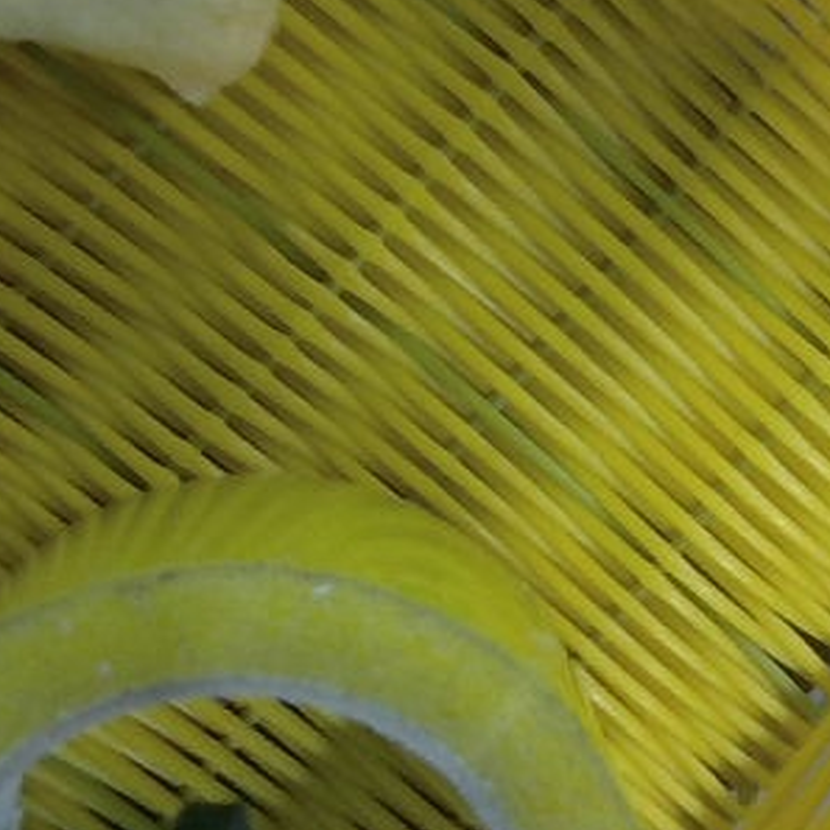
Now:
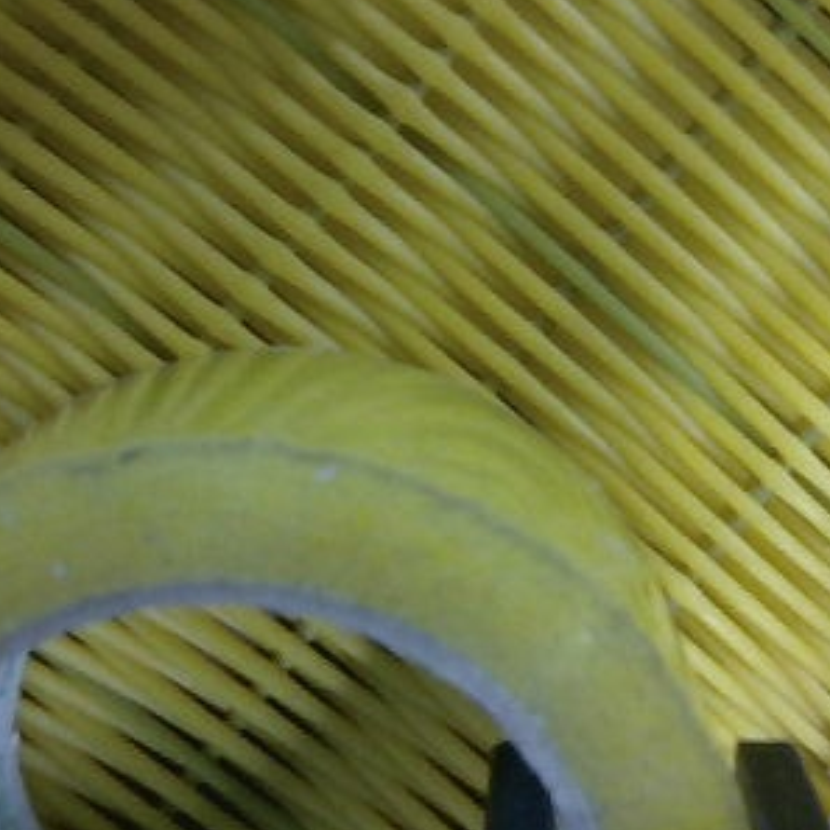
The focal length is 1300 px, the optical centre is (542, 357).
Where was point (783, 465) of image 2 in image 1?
[659, 568]
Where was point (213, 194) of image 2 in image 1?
[182, 346]
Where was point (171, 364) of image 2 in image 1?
[148, 492]
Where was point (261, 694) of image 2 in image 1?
[210, 771]
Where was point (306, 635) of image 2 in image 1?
[250, 719]
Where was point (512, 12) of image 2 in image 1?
[434, 199]
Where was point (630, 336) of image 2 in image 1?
[531, 462]
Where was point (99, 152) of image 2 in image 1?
[85, 312]
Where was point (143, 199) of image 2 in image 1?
[122, 351]
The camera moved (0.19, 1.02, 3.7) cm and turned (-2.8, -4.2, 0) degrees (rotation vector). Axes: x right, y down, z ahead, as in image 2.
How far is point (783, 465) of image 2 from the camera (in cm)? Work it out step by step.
In image 1: (659, 568)
Lens distortion: small
Corrected for the turn = (659, 568) rotated by (2.8, 4.2, 0) degrees = (755, 505)
Shift in y = 505 - 465 = 40 px
Pixels from centre = 505 - 357 = 148 px
Depth = (focal length * move down - pixels from centre * move ahead) / shift = (1300 * 1.02 - 148 * 3.7) / 40 = (1326 - 547.6) / 40 = 778.4 / 40 = 19.5 cm
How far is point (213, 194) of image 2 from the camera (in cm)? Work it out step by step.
In image 1: (182, 346)
Lens distortion: small
Corrected for the turn = (182, 346) rotated by (2.8, 4.2, 0) degrees = (282, 283)
Shift in y = 283 - 194 = 89 px
Pixels from centre = 283 - 357 = -74 px
Depth = (focal length * move down - pixels from centre * move ahead) / shift = (1300 * 1.02 - (-74) * 3.7) / 89 = (1326 - (-273.8)) / 89 = 1599.8 / 89 = 18.0 cm
